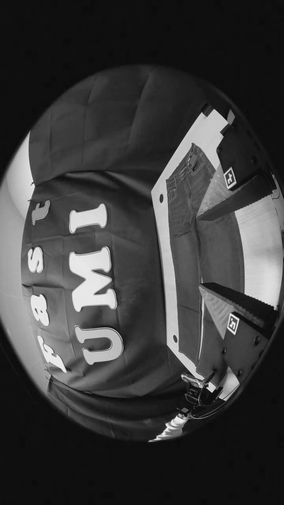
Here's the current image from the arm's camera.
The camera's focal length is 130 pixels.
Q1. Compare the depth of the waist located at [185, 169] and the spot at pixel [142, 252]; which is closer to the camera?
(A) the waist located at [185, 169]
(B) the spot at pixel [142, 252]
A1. A

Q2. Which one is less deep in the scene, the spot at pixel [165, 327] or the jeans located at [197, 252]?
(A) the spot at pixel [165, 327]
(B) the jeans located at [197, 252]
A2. B

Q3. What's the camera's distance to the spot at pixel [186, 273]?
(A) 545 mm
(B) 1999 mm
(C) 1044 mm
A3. A

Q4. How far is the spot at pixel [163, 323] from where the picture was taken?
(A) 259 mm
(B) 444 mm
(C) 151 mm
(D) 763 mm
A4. D

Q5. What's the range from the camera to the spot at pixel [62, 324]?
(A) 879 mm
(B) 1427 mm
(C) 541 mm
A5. C

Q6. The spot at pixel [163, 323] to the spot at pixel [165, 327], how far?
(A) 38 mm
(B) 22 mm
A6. A

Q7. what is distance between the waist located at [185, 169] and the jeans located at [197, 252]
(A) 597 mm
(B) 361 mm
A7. B

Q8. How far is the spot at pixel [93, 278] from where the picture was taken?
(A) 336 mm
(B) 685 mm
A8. B

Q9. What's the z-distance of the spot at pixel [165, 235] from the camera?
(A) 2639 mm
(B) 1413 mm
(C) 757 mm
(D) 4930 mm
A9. C

